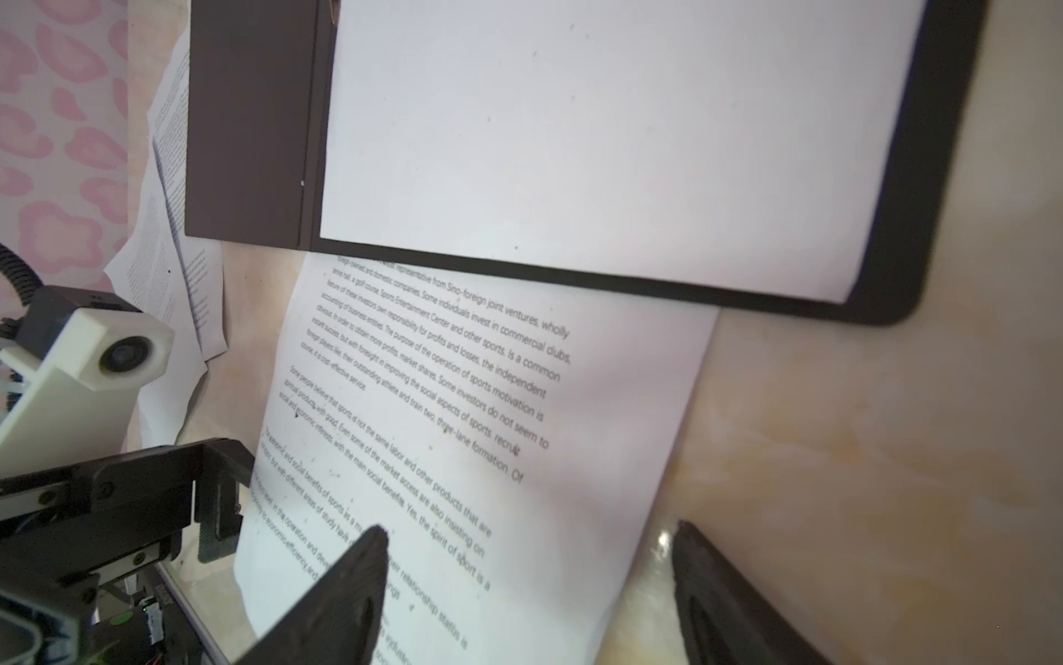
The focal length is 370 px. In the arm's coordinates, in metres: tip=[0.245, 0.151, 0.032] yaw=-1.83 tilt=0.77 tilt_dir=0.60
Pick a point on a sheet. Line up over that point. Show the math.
Sheet: at (474, 409)
Where the gripper would land: (570, 509)
Offset right in the picture ≈ -0.040 m
Offset up in the picture ≈ 0.025 m
Picture right, in the arm's axes = (cos(yaw), sin(yaw)) = (cos(-1.83), sin(-1.83)) = (-0.256, -0.967)
Picture up, in the arm's axes = (-sin(yaw), cos(yaw)) = (0.967, -0.256)
Move = offset right × picture right + offset up × picture up = -0.040 × (-0.256, -0.967) + 0.025 × (0.967, -0.256) = (0.034, 0.032) m
Goal = tip + move = (0.245, 0.151) + (0.034, 0.032) = (0.279, 0.183) m
Distance to move = √(0.034² + 0.032²) = 0.047 m
Lined up before moving (within 0.02 m)? 0.047 ≥ 0.02, so no
